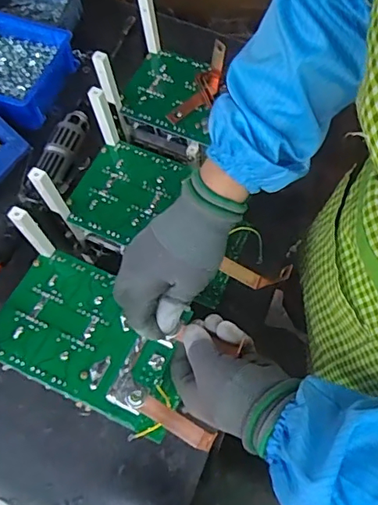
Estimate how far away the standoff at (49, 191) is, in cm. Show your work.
Endpoints: (31, 168), (67, 218)
Actual size ≈ 5.9 cm
Apparent size = sqrt((67 - 31)^2 + (218 - 168)^2) = 62 px
Focal length ≈ 490 px
Distance = focal length * actual size / apparent size = 490 * 5.9 / 62 = 46.6 cm
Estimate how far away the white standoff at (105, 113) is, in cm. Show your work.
Endpoints: (93, 86), (114, 146)
Actual size ≈ 6.7 cm
Apparent size = sqrt((114 - 93)^2 + (146 - 86)^2) = 64 px
Distance = focal length * actual size / apparent size = 490 * 6.7 / 64 = 51.3 cm
